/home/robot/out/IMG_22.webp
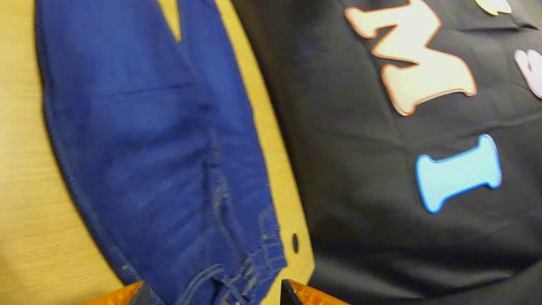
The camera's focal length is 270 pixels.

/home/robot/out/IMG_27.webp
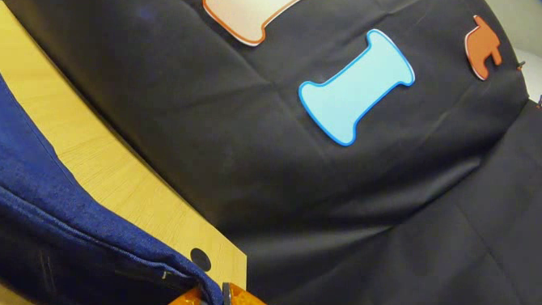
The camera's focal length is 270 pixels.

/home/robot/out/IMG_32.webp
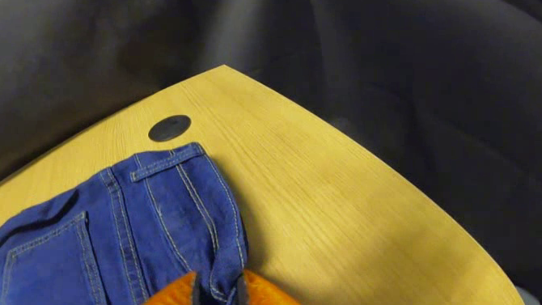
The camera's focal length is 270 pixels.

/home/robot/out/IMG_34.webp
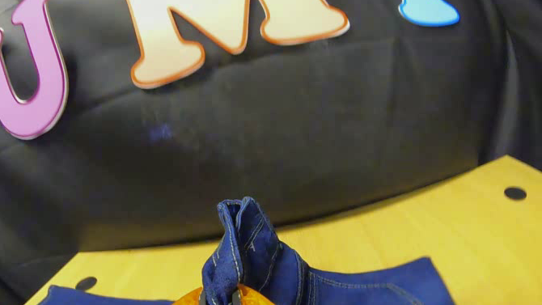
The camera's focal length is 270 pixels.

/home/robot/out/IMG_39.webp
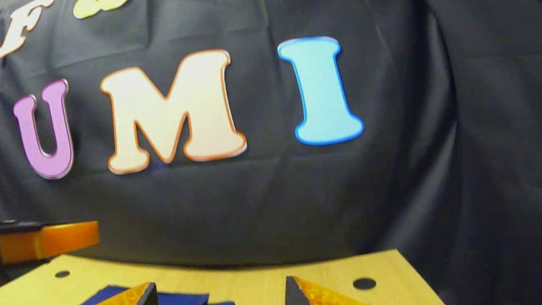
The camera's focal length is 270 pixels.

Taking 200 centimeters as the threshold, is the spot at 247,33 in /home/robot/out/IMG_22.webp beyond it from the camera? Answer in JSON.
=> {"value": false}
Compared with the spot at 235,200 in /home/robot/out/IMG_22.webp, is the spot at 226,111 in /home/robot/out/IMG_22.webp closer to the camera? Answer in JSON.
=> {"value": false}
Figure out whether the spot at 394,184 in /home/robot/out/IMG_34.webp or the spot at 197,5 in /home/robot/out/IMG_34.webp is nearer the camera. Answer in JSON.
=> {"value": "spot at 197,5 in /home/robot/out/IMG_34.webp"}
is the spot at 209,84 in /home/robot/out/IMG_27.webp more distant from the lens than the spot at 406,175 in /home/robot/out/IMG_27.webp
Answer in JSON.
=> {"value": false}
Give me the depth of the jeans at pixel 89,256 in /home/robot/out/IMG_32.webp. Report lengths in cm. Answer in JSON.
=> {"value_cm": 13.6}
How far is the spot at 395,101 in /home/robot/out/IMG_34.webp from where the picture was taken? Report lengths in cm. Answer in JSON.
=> {"value_cm": 45.0}
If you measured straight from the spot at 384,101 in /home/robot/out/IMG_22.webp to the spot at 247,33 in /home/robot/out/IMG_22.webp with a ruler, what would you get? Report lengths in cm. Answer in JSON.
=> {"value_cm": 51.1}
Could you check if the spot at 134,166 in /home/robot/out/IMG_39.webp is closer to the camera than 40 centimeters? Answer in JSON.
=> {"value": false}
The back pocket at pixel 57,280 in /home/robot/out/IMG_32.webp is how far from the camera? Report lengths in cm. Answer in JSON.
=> {"value_cm": 11.7}
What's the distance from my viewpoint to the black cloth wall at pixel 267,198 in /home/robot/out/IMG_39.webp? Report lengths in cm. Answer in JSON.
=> {"value_cm": 62.5}
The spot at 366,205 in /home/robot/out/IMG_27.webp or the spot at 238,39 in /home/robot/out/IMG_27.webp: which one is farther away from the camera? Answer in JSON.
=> {"value": "spot at 366,205 in /home/robot/out/IMG_27.webp"}
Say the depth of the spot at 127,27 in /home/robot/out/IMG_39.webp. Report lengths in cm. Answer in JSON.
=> {"value_cm": 63.4}
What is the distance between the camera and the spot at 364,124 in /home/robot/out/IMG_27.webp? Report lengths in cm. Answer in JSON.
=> {"value_cm": 56.5}
